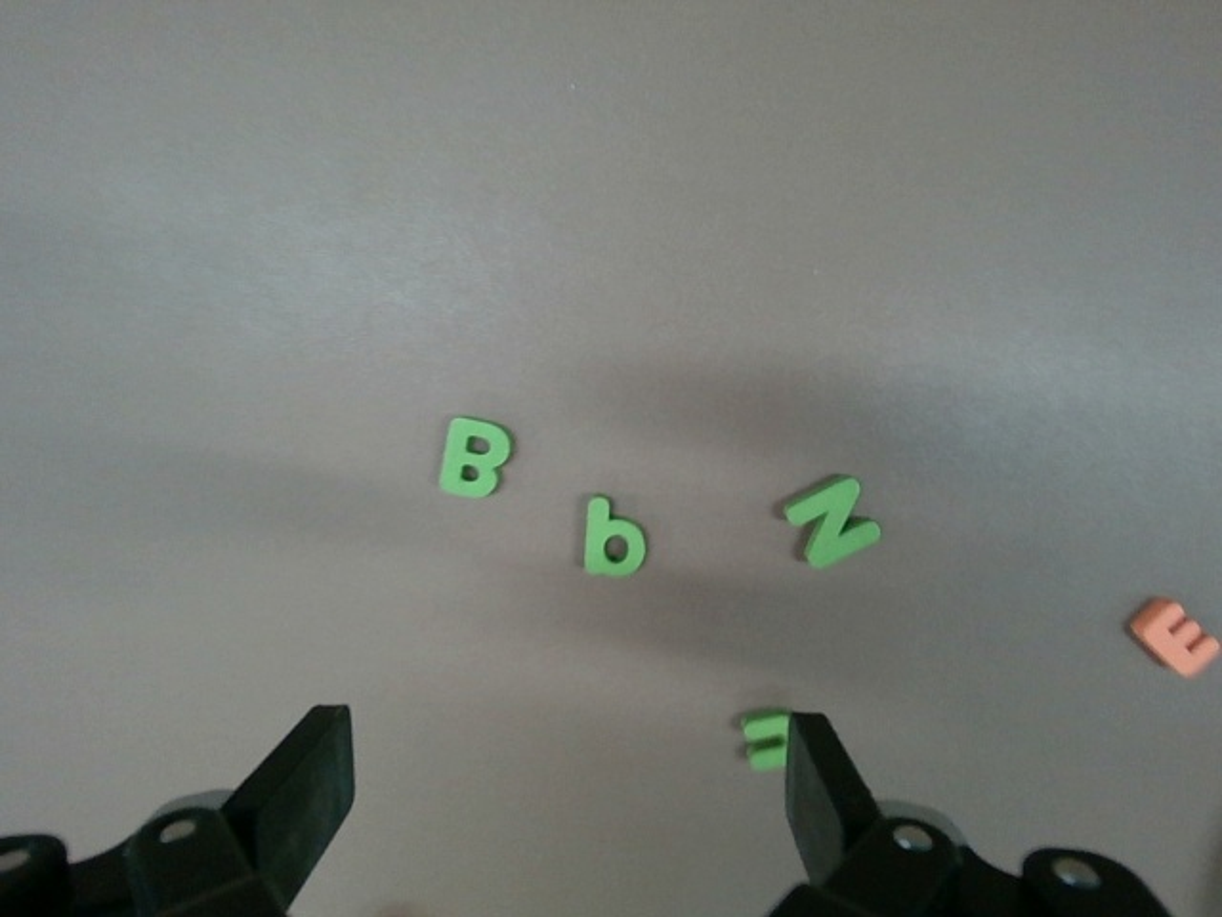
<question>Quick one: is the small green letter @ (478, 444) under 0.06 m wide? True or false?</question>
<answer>True</answer>
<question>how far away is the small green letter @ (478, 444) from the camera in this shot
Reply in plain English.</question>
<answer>From the lens, the small green letter @ (478, 444) is about 0.303 m away.</answer>
